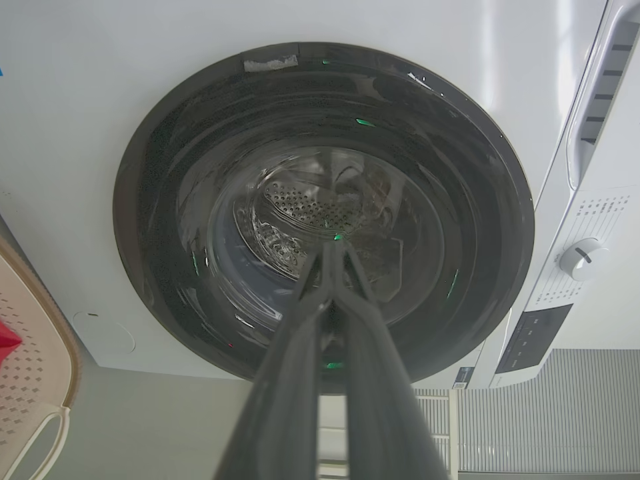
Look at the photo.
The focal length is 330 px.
* **distance to point [9, 209] minus distance to point [567, 33]:** 18.8 cm.
* **point [240, 373] depth estimate:** 52.4 cm.
* **Euclidean distance point [123, 185] to point [240, 373]:** 32.3 cm.
* **distance point [567, 33] to point [10, 110]:** 60.7 cm.
* **point [307, 146] depth:** 34.8 cm.
* **estimated depth of point [10, 110]:** 38.2 cm.
* **point [218, 150] z-depth:** 34.9 cm.
* **spatial distance point [218, 150] to point [9, 209]:** 35.5 cm.
